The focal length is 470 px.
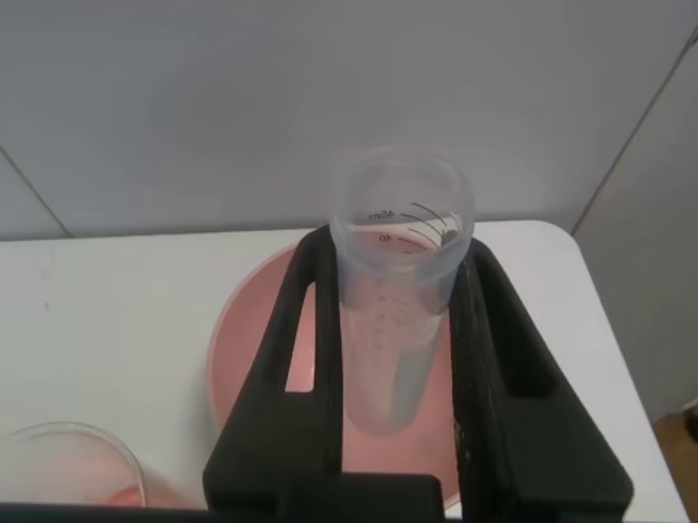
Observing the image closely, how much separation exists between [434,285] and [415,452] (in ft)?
0.559

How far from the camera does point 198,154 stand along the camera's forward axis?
30.1 cm

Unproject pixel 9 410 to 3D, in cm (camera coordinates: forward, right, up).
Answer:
(28.2, -20.4, -9.0)

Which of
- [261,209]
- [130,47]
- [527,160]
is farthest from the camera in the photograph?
[261,209]

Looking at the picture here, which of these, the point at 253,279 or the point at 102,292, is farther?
the point at 102,292

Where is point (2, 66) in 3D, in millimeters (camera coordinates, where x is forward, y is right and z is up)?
(246, -181, 102)

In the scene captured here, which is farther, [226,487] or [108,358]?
[108,358]

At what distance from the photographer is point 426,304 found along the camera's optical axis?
0.376 ft

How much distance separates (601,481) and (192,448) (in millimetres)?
251

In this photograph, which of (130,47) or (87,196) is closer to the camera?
(130,47)

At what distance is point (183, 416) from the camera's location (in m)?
0.279

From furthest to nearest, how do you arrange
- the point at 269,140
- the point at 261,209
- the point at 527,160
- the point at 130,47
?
1. the point at 261,209
2. the point at 527,160
3. the point at 269,140
4. the point at 130,47

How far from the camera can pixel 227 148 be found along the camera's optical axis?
0.298 m

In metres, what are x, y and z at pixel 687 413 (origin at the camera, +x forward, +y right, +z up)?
(0.981, 0.717, -0.322)

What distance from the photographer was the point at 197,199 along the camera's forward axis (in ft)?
1.098

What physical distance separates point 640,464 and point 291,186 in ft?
0.892

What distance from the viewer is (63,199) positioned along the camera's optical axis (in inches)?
12.91

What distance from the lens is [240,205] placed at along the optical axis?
0.340 meters

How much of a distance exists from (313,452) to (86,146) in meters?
0.288

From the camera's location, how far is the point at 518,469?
0.065 m

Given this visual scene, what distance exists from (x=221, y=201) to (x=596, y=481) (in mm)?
309

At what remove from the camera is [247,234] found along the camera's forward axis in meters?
0.360

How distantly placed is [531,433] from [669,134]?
311 mm
